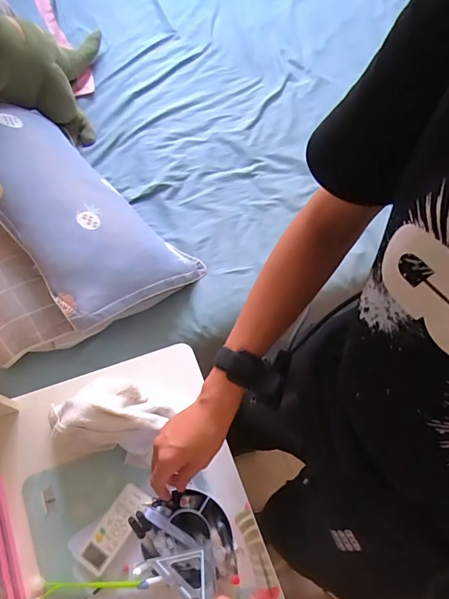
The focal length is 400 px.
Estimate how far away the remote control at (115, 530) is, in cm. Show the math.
Opposite edges: (141, 489), (86, 568)
True size parallel to the image plane ≈ 14.2 cm
Size in pixels = √((141 − 86)² + (568 − 489)²) = 96 px
Depth = focal length × true size ÷ size in pixels = 400 × 14.2 ÷ 96 = 59.2 cm
